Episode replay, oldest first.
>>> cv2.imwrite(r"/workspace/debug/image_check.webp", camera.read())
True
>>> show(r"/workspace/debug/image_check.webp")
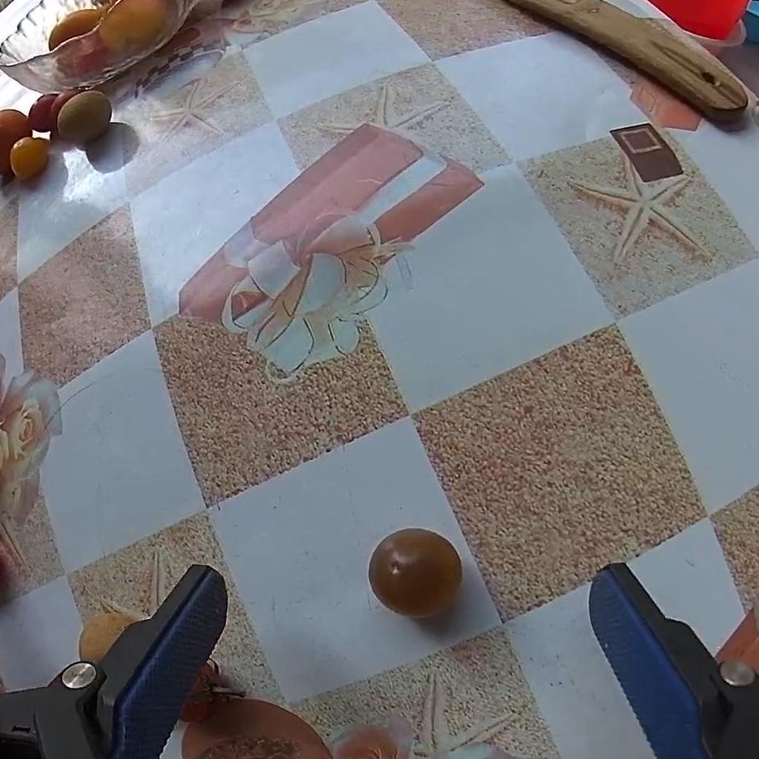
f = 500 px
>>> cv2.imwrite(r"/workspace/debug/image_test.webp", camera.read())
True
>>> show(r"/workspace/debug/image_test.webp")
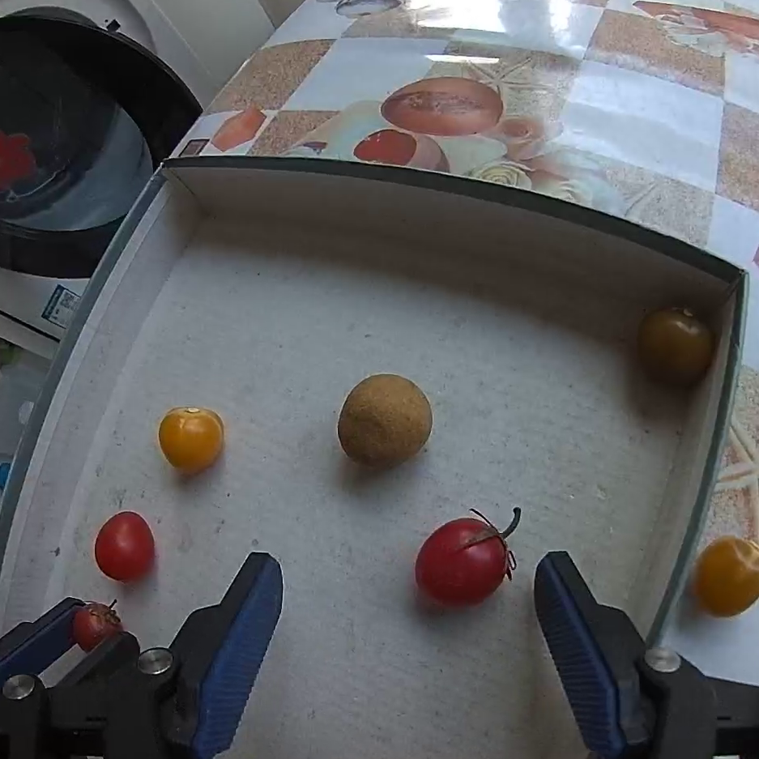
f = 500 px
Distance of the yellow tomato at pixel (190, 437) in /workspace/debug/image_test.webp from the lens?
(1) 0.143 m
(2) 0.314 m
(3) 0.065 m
1
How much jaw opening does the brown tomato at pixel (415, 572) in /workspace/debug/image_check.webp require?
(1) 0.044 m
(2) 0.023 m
2
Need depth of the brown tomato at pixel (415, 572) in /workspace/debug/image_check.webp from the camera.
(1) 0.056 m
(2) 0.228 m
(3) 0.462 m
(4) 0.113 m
4
